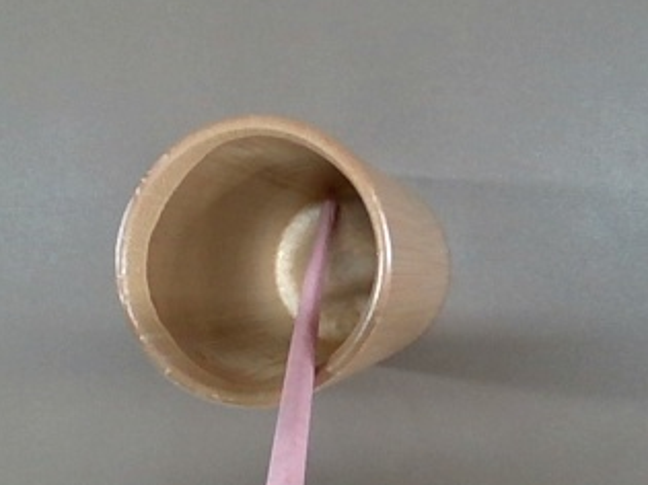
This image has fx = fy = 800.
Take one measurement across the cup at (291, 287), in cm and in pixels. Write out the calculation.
Actual size ≈ 8.3 cm
Edges: (210, 125), (338, 381)
Apparent size = sqrt((338 - 210)^2 + (381 - 125)^2) = 286 px
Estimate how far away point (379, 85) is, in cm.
34.1
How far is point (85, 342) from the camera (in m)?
0.379
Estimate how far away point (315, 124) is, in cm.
34.9
